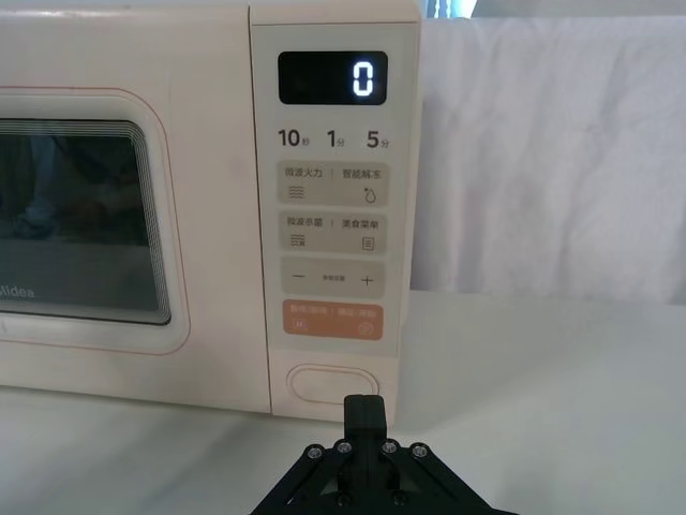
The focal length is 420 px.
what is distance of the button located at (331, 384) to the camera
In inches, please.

about 10.6 in

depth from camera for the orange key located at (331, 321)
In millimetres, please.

about 251 mm

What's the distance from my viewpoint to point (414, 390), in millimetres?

about 325 mm

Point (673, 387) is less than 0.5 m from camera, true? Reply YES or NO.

YES

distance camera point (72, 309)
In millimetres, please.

about 280 mm

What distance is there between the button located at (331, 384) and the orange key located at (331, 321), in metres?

about 0.046 m

